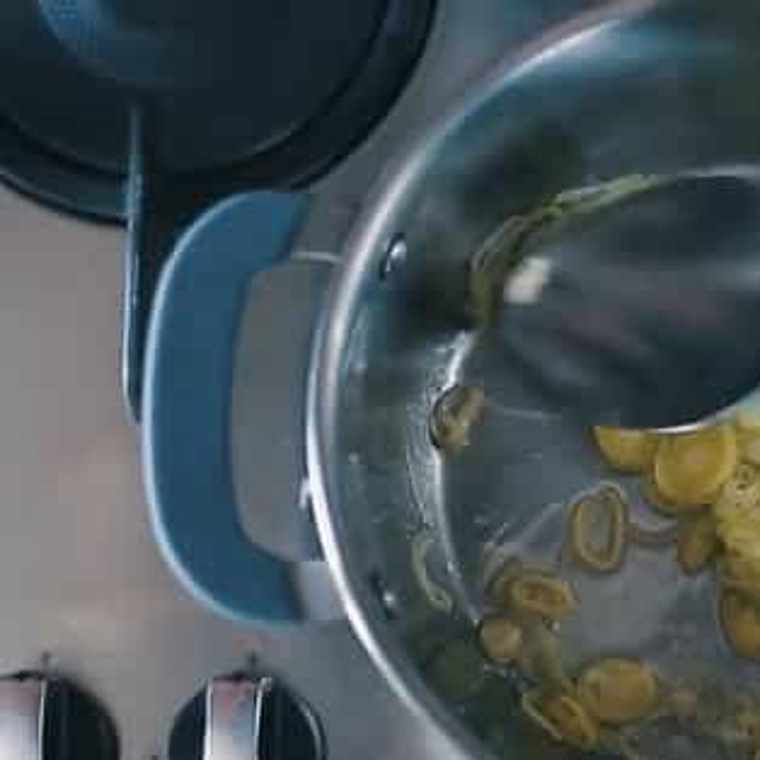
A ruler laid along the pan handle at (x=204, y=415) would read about 105 millimetres.
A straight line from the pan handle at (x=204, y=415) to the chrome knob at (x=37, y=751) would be 114 millimetres long.
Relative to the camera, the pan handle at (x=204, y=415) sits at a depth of 700 millimetres.
